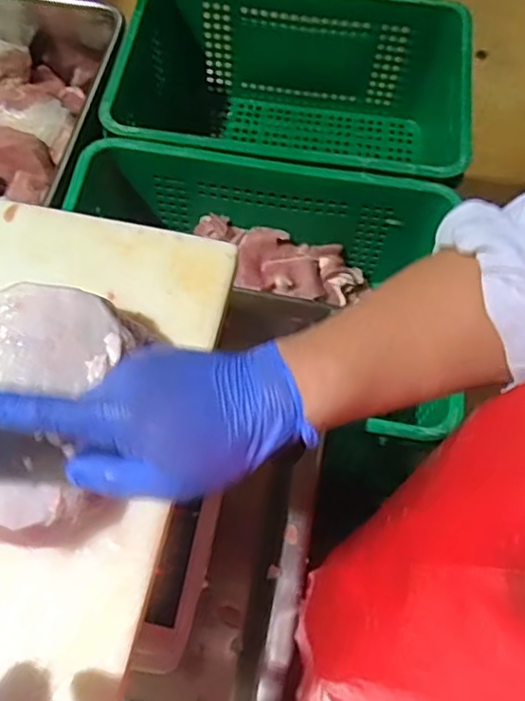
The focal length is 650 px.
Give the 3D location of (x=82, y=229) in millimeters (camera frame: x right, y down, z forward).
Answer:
(-143, -96, 511)

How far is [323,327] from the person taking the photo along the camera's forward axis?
14.52 inches

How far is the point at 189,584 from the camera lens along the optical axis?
0.53m

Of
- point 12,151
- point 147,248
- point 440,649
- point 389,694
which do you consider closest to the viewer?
point 440,649

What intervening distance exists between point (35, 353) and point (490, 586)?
291mm

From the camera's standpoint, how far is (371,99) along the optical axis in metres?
1.20

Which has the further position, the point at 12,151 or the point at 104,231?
the point at 12,151

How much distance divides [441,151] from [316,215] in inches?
16.47

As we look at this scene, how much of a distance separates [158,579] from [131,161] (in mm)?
601

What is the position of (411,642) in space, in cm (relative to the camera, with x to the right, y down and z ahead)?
(6.7, 13.1, 29.6)

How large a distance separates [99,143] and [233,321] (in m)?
0.38

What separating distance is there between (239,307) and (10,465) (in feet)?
1.17

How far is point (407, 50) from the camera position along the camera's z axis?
1074 millimetres

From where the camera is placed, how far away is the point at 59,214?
51.7 cm

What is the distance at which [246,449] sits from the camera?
1.124 feet

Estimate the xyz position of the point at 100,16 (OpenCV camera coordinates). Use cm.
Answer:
(-27.3, -56.3, 107.5)

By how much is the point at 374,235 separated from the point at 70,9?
0.66 meters

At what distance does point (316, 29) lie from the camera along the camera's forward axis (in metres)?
1.06

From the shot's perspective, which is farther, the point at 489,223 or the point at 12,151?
the point at 12,151

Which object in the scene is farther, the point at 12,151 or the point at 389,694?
the point at 12,151

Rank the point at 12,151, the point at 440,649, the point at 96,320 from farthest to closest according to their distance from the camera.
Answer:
the point at 12,151, the point at 96,320, the point at 440,649

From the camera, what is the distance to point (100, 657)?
1.264ft

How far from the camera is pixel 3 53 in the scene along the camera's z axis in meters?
1.12
